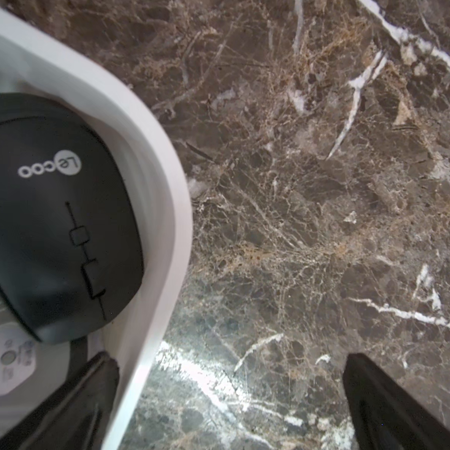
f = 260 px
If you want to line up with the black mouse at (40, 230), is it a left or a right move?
Left
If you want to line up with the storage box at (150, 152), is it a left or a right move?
Left
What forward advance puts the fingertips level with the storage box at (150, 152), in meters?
0.023 m
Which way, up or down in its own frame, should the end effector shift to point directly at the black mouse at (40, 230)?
Up
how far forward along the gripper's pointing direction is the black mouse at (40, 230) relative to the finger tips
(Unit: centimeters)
2.1 cm
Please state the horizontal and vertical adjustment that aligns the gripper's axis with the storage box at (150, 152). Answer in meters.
Left by 0.027 m and up by 0.069 m
